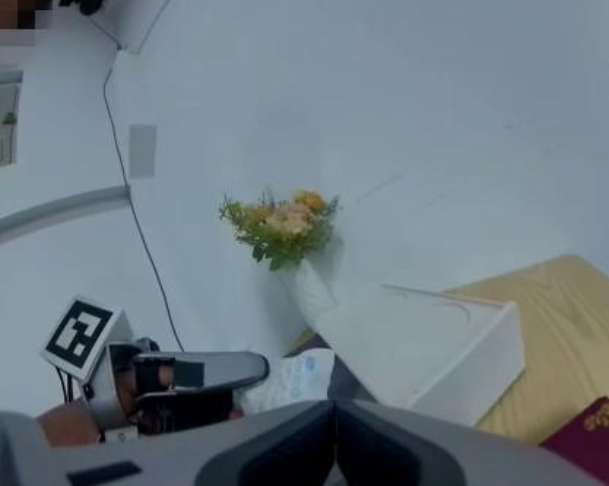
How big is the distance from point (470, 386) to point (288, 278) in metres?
0.339

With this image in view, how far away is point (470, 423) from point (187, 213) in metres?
0.828

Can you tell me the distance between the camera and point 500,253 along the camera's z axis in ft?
0.959

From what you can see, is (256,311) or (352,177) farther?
(256,311)

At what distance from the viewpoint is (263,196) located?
0.532 m

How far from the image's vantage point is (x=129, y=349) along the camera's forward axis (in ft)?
0.505

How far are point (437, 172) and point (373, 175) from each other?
11.2 cm

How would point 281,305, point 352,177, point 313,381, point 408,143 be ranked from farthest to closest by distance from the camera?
point 281,305, point 352,177, point 408,143, point 313,381

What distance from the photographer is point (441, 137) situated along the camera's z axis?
31.6 centimetres

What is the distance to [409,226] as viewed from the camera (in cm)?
37.3

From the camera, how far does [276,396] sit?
154 mm

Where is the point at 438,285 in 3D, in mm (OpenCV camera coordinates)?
(250, 72, 360)

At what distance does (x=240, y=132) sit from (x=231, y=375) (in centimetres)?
55.0

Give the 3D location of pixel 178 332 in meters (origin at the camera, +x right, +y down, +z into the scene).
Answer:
(-0.447, 0.290, 0.684)

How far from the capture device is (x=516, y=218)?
0.269 metres

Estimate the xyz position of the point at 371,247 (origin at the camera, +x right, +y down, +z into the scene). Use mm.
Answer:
(130, 6, 419)

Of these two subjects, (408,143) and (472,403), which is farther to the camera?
(408,143)

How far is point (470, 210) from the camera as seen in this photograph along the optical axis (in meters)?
0.310

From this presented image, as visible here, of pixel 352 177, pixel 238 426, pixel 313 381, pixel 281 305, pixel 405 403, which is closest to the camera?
pixel 238 426

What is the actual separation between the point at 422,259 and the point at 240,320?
1.859 ft

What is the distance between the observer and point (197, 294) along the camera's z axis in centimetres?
76.8

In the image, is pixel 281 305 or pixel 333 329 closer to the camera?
pixel 333 329

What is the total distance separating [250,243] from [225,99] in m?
0.417
